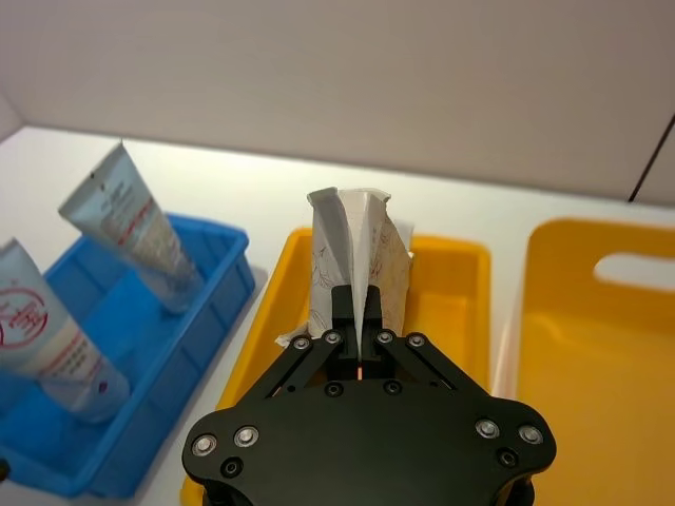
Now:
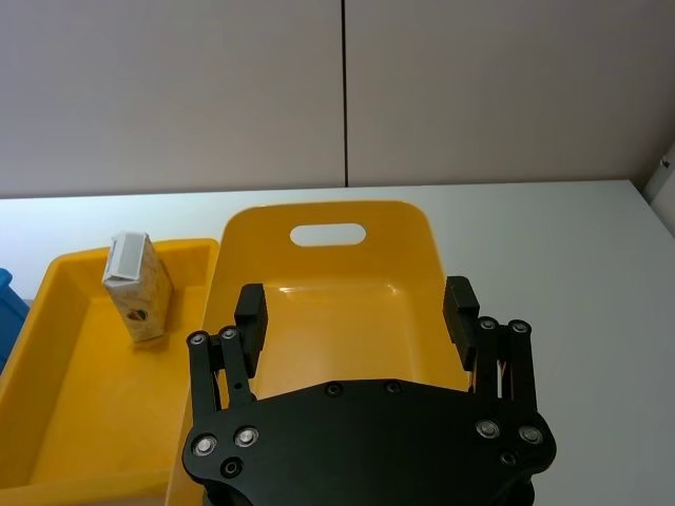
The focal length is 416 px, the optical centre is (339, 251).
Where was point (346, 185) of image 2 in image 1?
[631, 199]
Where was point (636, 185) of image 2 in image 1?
out of view
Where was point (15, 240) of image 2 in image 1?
[246, 200]
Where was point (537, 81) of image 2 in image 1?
out of view
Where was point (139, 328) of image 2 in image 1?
hidden
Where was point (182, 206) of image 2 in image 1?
[417, 191]
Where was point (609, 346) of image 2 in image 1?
out of view
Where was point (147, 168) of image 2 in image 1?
[387, 142]
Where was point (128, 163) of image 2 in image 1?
[368, 134]
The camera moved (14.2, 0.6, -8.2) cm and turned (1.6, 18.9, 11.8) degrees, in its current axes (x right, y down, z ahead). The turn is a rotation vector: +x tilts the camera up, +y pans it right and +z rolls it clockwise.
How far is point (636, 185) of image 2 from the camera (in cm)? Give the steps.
Same point in image 1: out of view, so can't triangulate
Depth by eye ≈ 63.7 cm
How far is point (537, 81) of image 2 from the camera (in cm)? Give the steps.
Same point in image 1: out of view, so can't triangulate
Depth by eye ≈ 49.7 cm
